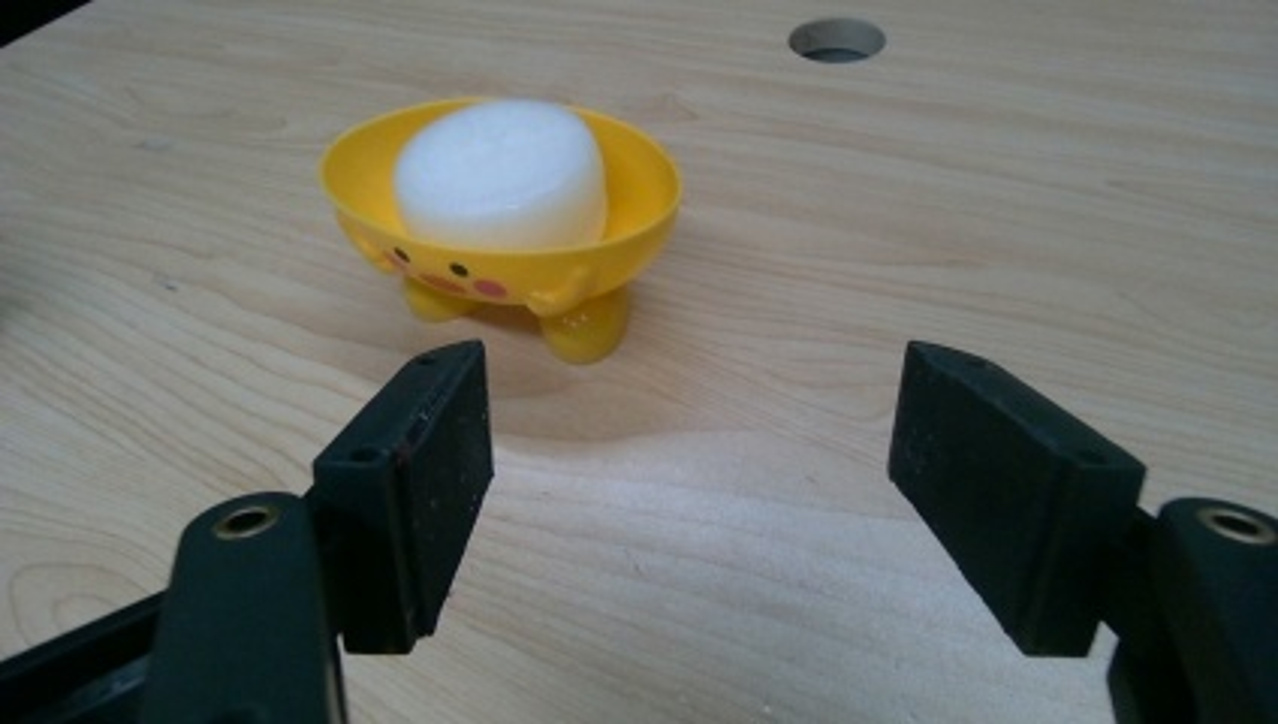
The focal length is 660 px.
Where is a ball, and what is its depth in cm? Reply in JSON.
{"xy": [501, 170], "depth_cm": 19.0}
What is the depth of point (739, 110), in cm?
31.3
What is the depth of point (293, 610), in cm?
5.4
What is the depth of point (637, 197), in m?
0.21
